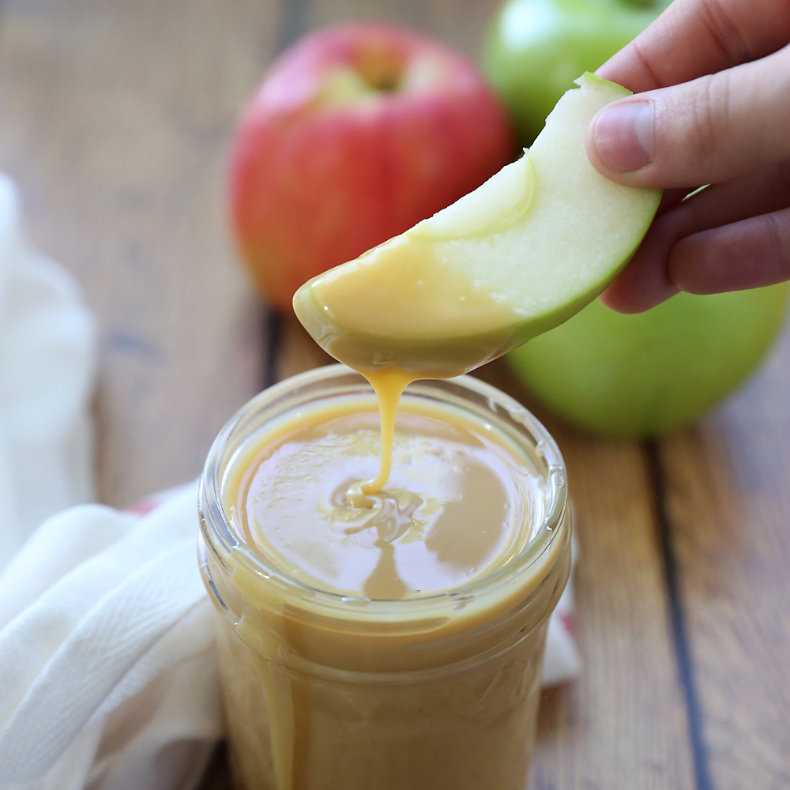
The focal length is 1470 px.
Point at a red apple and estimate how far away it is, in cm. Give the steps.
Location: (355, 148)
Endpoints: (237, 238), (472, 63)
Size in the image = sqrt((472 - 237)**2 + (238 - 63)**2) = 293 px
Physical size ~ 8.4 cm
Depth = focal length * physical size / size in the image = 1470 * 8.4 / 293 = 42.1 cm
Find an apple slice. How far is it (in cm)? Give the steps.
Location: (487, 260)
Endpoints: (332, 355), (657, 190)
Size in the image = sqrt((657 - 332)**2 + (355 - 190)**2) = 364 px
Physical size ~ 6.5 cm
Depth = focal length * physical size / size in the image = 1470 * 6.5 / 364 = 26.2 cm
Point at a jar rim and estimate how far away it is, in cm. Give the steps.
Location: (362, 604)
Endpoints: (197, 503), (567, 494)
Size in the image = sqrt((567 - 197)**2 + (503 - 494)**2) = 370 px
Physical size ~ 6.9 cm
Depth = focal length * physical size / size in the image = 1470 * 6.9 / 370 = 27.4 cm
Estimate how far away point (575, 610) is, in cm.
35.0
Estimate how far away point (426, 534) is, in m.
0.279
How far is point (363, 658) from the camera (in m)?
0.258
